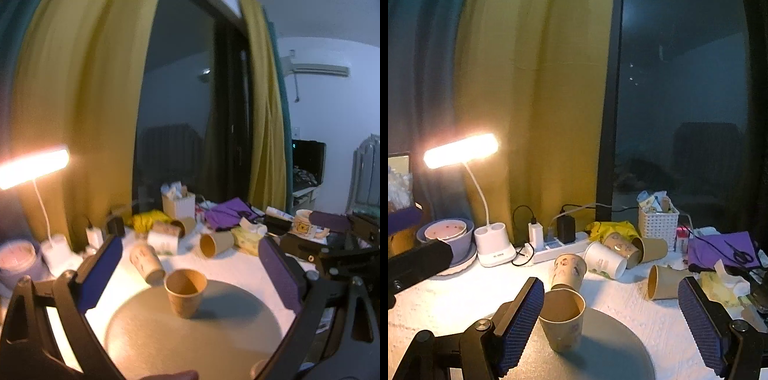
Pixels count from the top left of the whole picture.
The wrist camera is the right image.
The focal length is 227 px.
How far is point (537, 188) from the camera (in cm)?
57.8
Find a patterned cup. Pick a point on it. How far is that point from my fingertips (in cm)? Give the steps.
Where the fingertips would meet: pixel (612, 281), depth ≈ 12.9 cm
Patterned cup: pixel (569, 270), depth ≈ 42.7 cm
Ahead = object depth − fingertip depth = 42.7 − 12.9 = 29.8 cm
Right of the fingertips ≈ -8.2 cm
Down from the fingertips ≈ 6.3 cm
Distance = √(ahead² + right² + down²) = √(29.8² + (-8.2)² + 6.3²) = 31.5 cm
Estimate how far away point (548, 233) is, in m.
0.609
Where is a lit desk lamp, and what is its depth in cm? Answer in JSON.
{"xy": [461, 151], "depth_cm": 34.6}
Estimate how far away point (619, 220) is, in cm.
73.8
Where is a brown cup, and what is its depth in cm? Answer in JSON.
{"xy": [663, 282], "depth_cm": 40.4}
